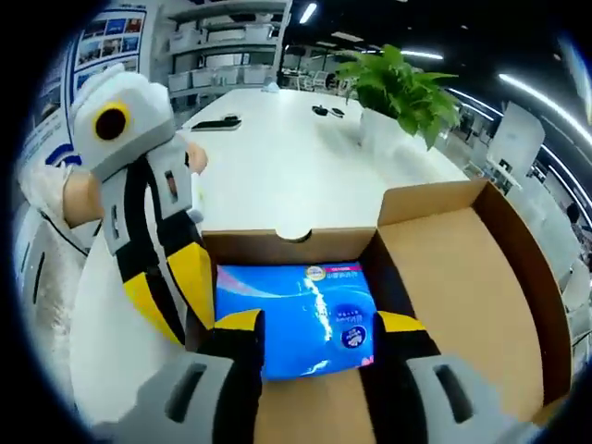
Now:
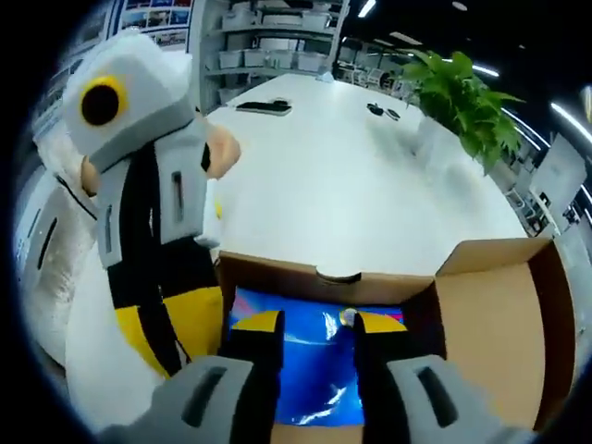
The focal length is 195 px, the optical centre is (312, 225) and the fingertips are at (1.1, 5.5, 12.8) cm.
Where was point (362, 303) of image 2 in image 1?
[324, 261]
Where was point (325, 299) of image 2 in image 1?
[292, 261]
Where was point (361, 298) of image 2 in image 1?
[320, 254]
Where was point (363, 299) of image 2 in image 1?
[322, 254]
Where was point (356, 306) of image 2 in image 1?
[320, 263]
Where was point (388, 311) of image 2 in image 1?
[348, 265]
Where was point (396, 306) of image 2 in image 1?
[355, 260]
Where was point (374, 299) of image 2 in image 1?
[331, 253]
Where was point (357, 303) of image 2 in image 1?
[320, 261]
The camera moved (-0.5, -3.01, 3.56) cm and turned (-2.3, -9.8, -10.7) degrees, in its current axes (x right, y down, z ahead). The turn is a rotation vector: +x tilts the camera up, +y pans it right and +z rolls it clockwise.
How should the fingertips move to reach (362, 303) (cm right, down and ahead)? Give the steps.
Same point in image 1: (324, 261)
Lens distortion: too large to triangulate
Depth ~ 14.0 cm
Right of the camera ~ 3.9 cm
Down from the camera ~ 6.1 cm
Offset = (right, down, depth) - fingertips = (3.9, 6.1, 14.0) - (1.1, 5.5, 12.8) = (2.8, 0.6, 1.2) cm
Between the fingers? maybe
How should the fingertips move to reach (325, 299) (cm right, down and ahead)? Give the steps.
Same point in image 1: (292, 261)
Lens distortion: too large to triangulate
Depth ~ 13.4 cm
Right of the camera ~ 1.0 cm
Down from the camera ~ 5.4 cm
Offset = (right, down, depth) - fingertips = (1.0, 5.4, 13.4) - (1.1, 5.5, 12.8) = (-0.1, -0.1, 0.6) cm
Between the fingers? maybe
